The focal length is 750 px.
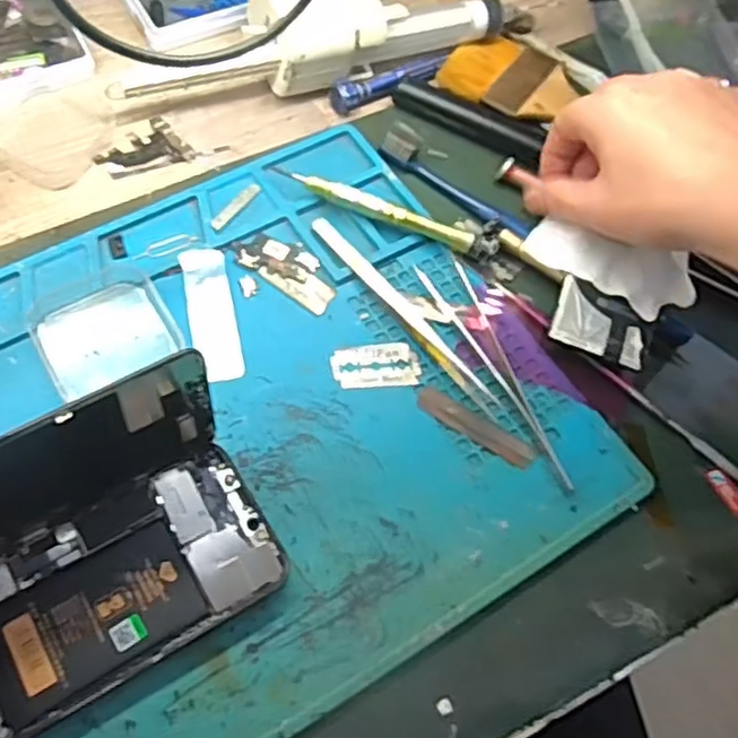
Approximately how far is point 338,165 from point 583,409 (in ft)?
0.59

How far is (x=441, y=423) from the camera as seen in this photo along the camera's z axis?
0.37 meters

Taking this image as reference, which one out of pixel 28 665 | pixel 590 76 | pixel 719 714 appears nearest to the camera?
pixel 28 665

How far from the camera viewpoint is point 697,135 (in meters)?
0.34

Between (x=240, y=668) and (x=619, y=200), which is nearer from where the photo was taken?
(x=240, y=668)

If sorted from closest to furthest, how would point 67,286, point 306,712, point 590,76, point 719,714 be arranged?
point 306,712
point 67,286
point 590,76
point 719,714

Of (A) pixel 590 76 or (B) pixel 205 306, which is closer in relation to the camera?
(B) pixel 205 306

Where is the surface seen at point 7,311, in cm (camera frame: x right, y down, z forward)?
(-17.7, -2.8, 33.8)

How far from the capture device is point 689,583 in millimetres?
363

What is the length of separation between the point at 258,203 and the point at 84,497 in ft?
0.59

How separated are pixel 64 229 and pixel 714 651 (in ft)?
3.59

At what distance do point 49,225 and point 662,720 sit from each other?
1.08 metres

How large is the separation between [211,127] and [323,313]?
0.14 meters

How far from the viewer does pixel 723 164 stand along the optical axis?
0.34 metres

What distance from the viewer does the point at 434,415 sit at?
1.208 feet

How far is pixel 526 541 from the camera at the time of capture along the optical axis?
1.153 ft

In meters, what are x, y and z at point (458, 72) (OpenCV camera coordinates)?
(0.050, -0.179, 0.458)

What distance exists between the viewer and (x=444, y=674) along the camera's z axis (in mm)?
321

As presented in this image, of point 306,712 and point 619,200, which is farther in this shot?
point 619,200

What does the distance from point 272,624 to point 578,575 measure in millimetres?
132

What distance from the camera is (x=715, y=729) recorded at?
1140 mm

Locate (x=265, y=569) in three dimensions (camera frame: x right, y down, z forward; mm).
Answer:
(-45, 81, 313)

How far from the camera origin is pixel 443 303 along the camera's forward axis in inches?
15.49
